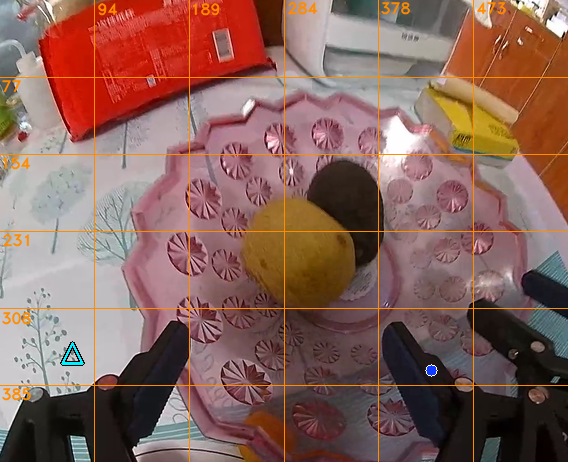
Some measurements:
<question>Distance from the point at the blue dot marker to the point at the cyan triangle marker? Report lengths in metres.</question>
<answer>0.235 metres.</answer>
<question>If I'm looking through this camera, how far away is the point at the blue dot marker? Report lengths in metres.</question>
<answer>0.074 metres.</answer>
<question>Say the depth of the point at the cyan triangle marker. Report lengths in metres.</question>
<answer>0.160 metres.</answer>
